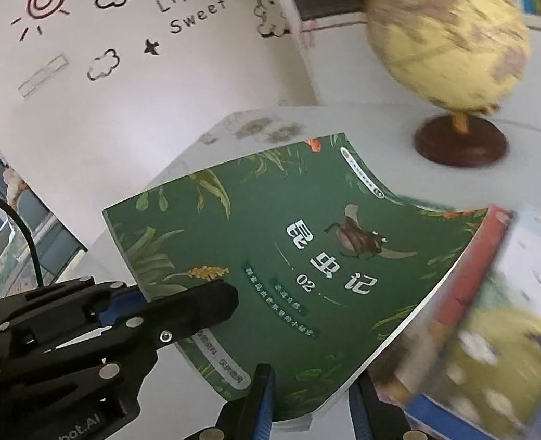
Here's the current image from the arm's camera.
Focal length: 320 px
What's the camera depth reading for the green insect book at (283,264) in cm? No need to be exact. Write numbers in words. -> Seventeen centimetres.
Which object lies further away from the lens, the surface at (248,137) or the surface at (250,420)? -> The surface at (248,137).
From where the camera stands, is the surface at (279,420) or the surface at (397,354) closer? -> The surface at (279,420).
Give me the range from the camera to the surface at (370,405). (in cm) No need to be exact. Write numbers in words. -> Eight centimetres.
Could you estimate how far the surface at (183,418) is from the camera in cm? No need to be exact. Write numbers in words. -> Twenty-five centimetres.
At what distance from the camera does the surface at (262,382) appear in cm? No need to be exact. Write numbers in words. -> Ten centimetres.
